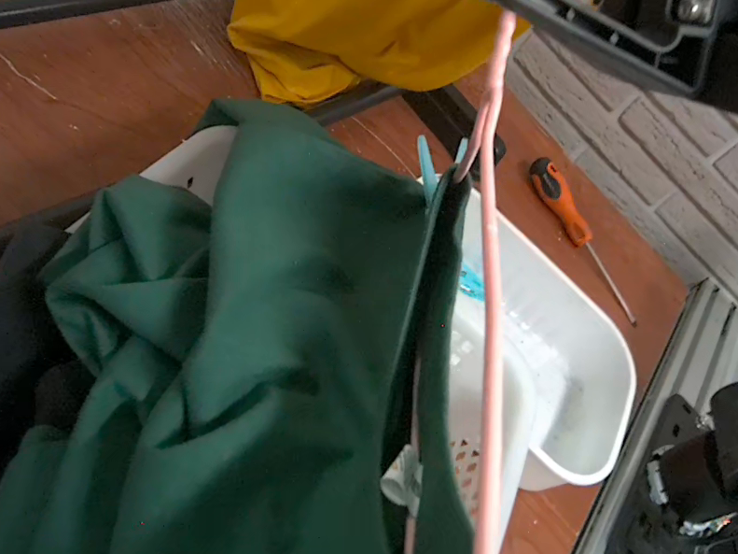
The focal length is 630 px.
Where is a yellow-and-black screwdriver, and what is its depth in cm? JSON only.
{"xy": [549, 180], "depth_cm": 69.2}
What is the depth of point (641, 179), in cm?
79.0
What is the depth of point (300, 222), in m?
0.298
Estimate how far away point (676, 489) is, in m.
0.524
